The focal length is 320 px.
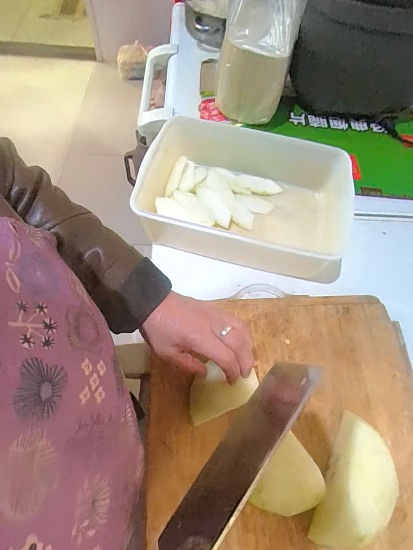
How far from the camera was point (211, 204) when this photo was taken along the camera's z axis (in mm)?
527

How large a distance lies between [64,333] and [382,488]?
1.078ft

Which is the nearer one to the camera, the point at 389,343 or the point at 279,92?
the point at 389,343

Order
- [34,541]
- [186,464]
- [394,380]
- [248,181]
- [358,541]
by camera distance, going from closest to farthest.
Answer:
[34,541] < [358,541] < [186,464] < [394,380] < [248,181]

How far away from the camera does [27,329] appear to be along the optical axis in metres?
0.161

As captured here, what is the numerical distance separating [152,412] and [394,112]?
2.591 ft

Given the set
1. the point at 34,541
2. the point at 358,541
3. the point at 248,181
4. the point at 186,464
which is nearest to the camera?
the point at 34,541

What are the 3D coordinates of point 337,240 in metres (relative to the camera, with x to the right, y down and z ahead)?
(0.230, -0.060, 0.559)

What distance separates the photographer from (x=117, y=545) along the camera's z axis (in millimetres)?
177

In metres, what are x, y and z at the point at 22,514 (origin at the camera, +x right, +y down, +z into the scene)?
(-0.076, 0.100, 0.132)

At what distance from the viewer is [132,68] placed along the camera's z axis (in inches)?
75.15

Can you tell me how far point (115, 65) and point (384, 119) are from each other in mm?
1854

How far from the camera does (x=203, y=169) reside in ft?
1.940

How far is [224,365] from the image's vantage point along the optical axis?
31.3 cm

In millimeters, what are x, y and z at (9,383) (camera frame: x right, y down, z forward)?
(-85, 47, 138)

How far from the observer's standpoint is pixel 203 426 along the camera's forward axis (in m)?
0.367

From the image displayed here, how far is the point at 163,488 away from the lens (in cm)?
34.3

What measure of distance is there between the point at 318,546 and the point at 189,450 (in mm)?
160

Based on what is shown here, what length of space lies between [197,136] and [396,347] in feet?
1.470

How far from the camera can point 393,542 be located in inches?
13.25

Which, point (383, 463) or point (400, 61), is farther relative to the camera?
point (400, 61)

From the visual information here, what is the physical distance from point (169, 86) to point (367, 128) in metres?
0.558

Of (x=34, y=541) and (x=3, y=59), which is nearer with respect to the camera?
(x=34, y=541)
